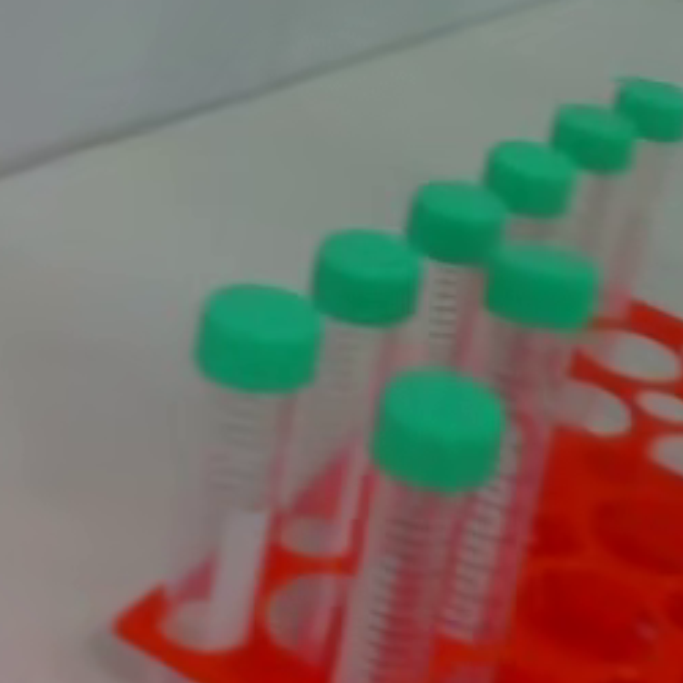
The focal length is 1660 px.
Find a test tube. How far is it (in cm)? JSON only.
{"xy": [452, 219], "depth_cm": 33.9}
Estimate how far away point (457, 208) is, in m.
0.341
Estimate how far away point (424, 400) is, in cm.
26.9
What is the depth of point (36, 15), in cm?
55.6
